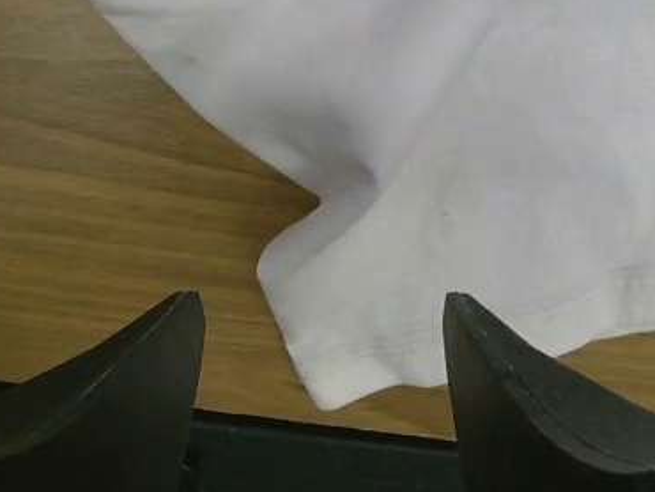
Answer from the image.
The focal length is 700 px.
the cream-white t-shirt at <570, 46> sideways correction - Right 2.5 in
